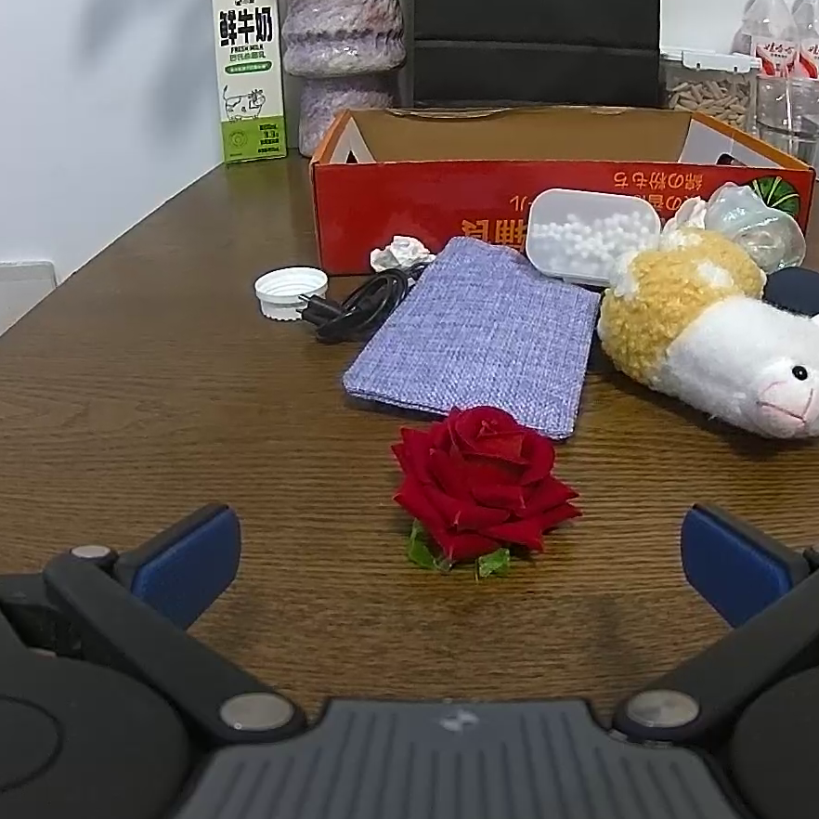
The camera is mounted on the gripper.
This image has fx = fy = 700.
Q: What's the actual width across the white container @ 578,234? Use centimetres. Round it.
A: 6 centimetres
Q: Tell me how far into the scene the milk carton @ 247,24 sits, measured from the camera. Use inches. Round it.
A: 27 inches
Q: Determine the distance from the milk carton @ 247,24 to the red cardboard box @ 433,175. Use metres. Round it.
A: 0.45 metres
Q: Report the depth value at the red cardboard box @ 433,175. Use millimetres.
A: 373 millimetres
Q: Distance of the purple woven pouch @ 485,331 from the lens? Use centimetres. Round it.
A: 31 centimetres
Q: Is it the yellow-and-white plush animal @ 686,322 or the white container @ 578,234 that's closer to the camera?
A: the yellow-and-white plush animal
